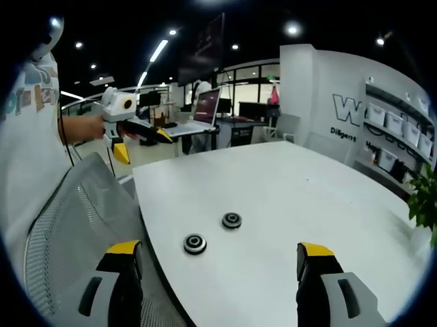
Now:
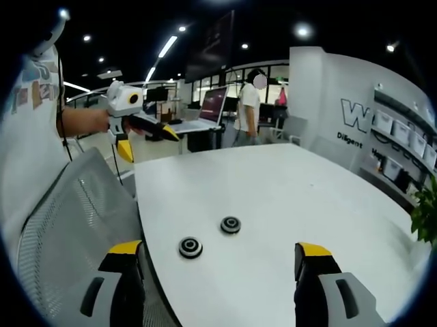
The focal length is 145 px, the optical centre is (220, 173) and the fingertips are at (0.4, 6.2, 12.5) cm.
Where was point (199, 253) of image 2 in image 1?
[204, 249]
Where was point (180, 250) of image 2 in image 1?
[185, 246]
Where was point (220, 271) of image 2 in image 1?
[224, 265]
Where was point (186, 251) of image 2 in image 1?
[191, 247]
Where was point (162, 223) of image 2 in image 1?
[164, 222]
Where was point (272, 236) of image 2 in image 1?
[272, 230]
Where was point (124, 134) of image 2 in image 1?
[119, 138]
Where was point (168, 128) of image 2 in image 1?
[162, 131]
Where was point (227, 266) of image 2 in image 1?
[231, 260]
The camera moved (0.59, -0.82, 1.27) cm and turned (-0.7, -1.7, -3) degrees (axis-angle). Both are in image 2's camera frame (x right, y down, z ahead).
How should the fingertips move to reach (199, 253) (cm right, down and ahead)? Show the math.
In image 1: (204, 249)
Lens distortion: too large to triangulate
Depth by eye ≈ 23.3 cm
Right of the camera ≈ -3.7 cm
Down from the camera ≈ 14.8 cm
From the fingertips = (right, down, depth) - fingertips = (-3.7, 14.8, 23.3) - (0.4, 6.2, 12.5) = (-4.1, 8.6, 10.8) cm
Is that point where the fingertips would close? no
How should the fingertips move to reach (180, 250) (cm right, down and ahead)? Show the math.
In image 1: (185, 246)
Lens distortion: too large to triangulate
Depth by eye ≈ 22.3 cm
Right of the camera ≈ -7.0 cm
Down from the camera ≈ 13.7 cm
From the fingertips = (right, down, depth) - fingertips = (-7.0, 13.7, 22.3) - (0.4, 6.2, 12.5) = (-7.4, 7.5, 9.8) cm
Is that point where the fingertips would close? no
